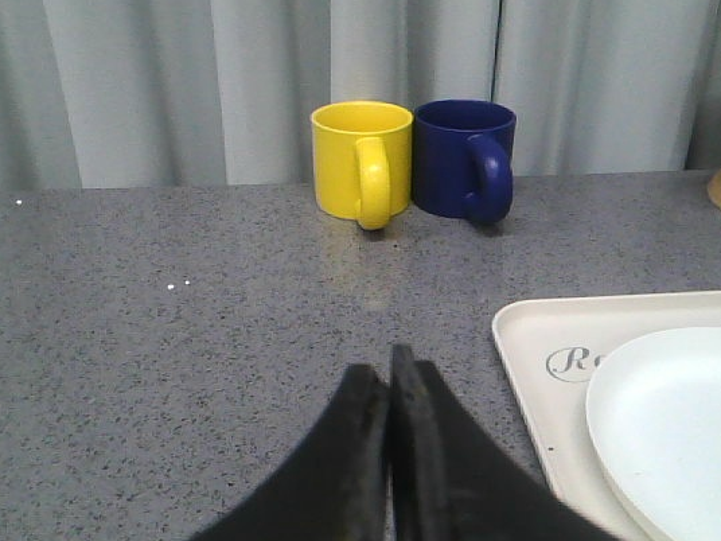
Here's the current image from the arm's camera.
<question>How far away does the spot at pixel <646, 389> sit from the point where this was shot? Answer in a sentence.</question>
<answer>That's 0.37m.</answer>
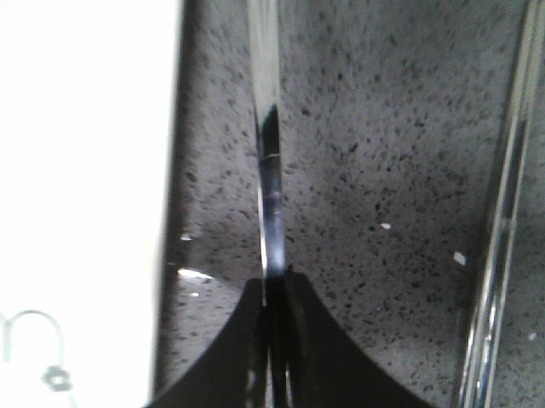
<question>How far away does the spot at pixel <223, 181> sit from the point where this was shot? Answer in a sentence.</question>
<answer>That's 0.16m.</answer>
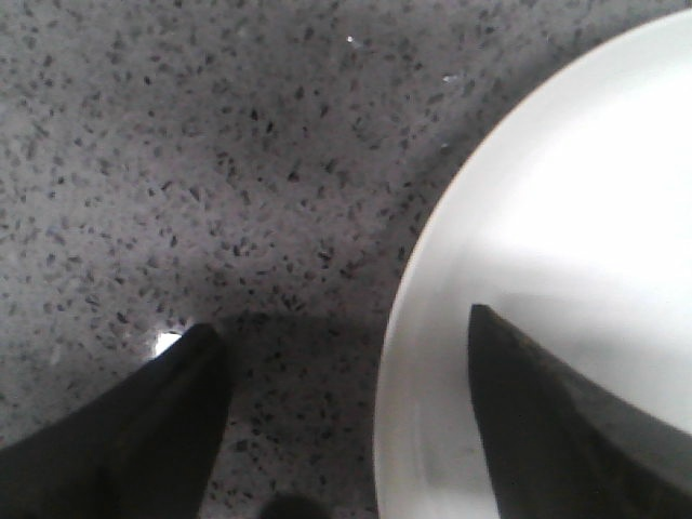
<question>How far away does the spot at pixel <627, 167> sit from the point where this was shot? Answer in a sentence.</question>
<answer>That's 0.13m.</answer>
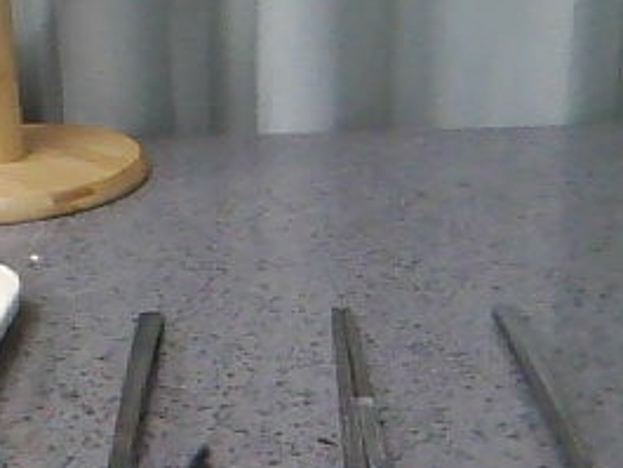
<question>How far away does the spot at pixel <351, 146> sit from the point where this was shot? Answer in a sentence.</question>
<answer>That's 0.64m.</answer>
